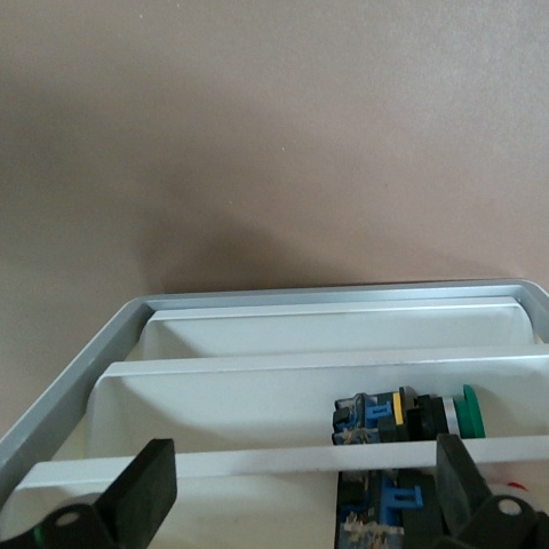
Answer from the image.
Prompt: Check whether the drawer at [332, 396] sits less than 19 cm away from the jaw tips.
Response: yes

